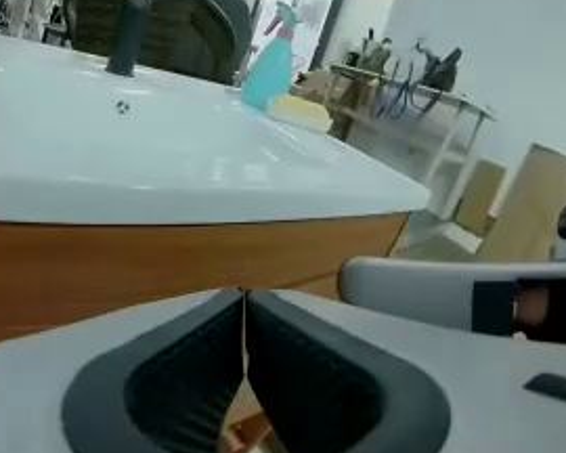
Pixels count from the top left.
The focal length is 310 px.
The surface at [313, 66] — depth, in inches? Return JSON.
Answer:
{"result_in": 131.1}
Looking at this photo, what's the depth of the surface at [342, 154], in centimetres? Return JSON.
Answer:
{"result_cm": 40.5}
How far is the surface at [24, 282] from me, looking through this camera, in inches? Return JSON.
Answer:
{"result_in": 5.4}
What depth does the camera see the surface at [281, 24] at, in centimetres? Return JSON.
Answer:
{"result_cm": 47.2}
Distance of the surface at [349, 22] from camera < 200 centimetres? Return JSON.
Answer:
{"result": false}
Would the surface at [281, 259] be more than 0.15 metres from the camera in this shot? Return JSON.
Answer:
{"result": true}
